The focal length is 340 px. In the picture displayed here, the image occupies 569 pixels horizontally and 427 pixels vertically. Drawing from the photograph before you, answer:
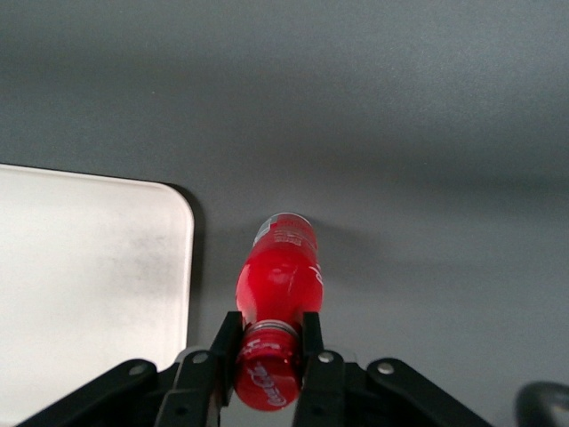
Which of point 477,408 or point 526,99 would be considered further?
point 477,408

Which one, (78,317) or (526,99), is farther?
(78,317)

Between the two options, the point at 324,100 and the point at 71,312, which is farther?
the point at 71,312

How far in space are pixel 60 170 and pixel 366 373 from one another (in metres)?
0.298

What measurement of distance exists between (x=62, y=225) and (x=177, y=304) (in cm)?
12.1

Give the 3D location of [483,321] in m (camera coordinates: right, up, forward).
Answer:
(0.181, -0.100, 0.316)

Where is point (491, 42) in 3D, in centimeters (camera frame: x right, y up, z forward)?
(16.2, 13.7, 27.1)

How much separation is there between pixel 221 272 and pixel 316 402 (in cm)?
23.6

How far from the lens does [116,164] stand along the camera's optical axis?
0.288 m

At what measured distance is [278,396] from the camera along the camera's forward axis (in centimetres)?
12.9

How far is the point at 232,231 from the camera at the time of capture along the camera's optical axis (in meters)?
0.299

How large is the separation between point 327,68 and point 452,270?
0.679ft

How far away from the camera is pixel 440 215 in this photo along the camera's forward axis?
0.975 ft

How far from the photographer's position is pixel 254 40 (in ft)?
0.887

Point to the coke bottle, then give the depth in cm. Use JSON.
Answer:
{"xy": [280, 277], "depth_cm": 17.7}

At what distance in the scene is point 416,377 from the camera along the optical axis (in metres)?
0.097

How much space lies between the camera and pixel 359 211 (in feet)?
0.972

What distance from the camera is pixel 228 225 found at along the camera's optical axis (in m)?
0.298

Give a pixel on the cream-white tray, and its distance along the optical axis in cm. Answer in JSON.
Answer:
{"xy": [84, 285], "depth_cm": 30.7}
